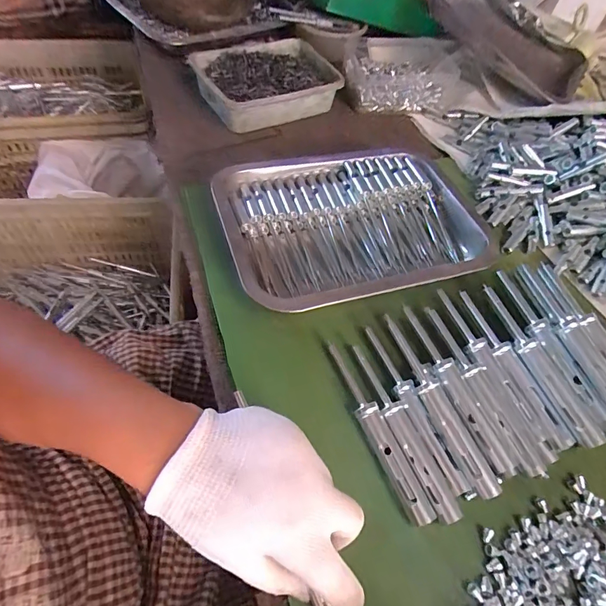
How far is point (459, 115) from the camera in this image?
1.879 ft

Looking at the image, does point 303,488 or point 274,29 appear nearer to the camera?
point 303,488

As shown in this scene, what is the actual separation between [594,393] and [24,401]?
409 millimetres

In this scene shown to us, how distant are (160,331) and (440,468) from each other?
348mm

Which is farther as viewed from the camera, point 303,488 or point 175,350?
point 175,350

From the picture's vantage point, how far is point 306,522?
0.214 m

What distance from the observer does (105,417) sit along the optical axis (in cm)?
25.1

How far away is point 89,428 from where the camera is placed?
0.250 metres

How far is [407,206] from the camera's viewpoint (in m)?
0.454

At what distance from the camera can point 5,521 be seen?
8.64 inches

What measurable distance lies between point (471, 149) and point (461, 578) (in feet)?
1.583

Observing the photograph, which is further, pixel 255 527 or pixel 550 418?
pixel 550 418

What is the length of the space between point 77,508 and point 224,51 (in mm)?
554

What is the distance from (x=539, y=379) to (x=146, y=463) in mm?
295

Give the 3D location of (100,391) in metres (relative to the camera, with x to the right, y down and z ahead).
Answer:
(-0.131, 0.058, 0.260)

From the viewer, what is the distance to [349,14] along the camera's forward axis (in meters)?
0.622

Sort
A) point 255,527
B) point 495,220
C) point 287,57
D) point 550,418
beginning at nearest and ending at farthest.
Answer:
1. point 255,527
2. point 550,418
3. point 495,220
4. point 287,57

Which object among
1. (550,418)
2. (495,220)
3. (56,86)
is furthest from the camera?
(56,86)

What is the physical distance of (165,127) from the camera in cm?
53.6

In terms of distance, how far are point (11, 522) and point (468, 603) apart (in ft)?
0.926

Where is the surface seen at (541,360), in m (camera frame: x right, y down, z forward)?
(0.194, 0.047, 0.326)

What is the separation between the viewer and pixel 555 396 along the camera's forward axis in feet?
1.030

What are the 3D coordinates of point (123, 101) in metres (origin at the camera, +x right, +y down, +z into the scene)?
(-0.507, -0.568, 1.129)
